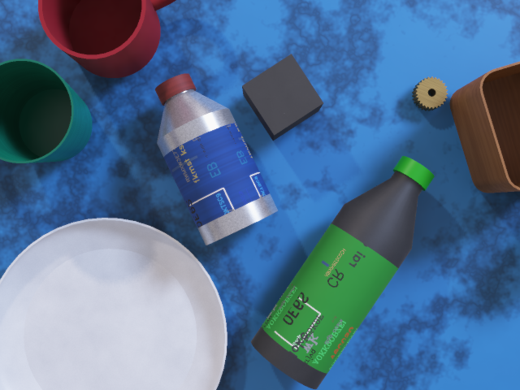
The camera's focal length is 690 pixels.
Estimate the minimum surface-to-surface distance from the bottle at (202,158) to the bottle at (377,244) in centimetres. 4.0
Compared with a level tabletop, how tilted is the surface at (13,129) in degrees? 85
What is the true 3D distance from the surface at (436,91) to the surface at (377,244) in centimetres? 14.4
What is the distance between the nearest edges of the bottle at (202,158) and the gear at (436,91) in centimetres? 14.4
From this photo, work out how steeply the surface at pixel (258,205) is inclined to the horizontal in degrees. 39
